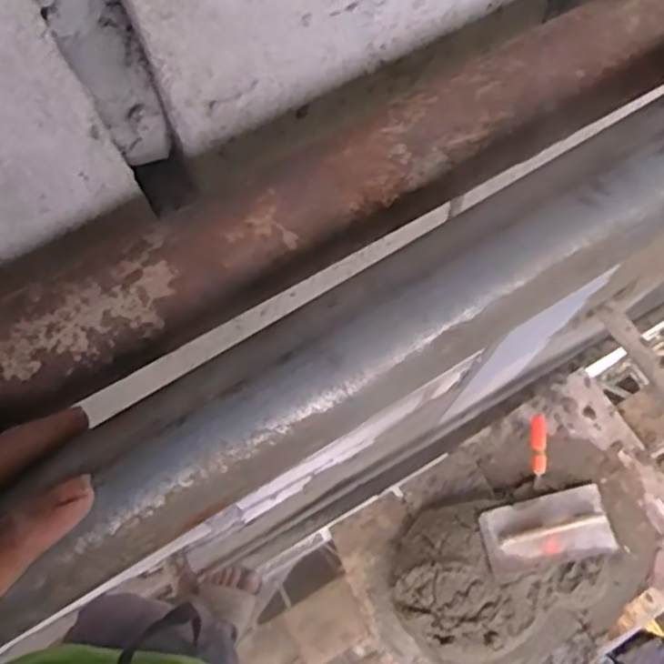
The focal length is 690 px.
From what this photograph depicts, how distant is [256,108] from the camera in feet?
0.97

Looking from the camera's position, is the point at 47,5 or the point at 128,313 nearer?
the point at 47,5

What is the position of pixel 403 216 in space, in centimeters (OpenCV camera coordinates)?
(2.9, -4.7, 28.4)

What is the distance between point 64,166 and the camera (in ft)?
0.82

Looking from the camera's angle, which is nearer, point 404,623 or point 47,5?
point 47,5

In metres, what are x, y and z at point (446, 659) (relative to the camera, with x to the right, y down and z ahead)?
(0.256, 0.737, 1.557)

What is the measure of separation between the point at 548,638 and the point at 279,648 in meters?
0.61

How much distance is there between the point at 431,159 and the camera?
10.78 inches

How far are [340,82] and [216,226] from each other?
0.10m

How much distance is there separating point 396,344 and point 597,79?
152 mm

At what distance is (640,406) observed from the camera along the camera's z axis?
173.3 centimetres

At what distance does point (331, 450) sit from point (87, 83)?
1.15 metres

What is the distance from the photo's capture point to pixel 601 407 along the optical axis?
1729mm

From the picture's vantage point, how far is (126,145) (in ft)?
0.94

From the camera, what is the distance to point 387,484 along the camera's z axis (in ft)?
6.13

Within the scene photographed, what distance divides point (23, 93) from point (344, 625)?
1578 mm

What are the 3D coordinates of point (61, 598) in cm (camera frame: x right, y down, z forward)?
(-8.5, 8.4, 21.9)

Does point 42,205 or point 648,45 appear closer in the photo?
point 42,205

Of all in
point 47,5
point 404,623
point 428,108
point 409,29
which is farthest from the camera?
point 404,623

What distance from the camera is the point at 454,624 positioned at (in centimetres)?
154.8

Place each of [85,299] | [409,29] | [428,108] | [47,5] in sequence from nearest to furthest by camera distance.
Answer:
[47,5]
[85,299]
[428,108]
[409,29]

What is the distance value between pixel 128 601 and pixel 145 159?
55.6cm

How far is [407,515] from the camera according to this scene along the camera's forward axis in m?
1.64
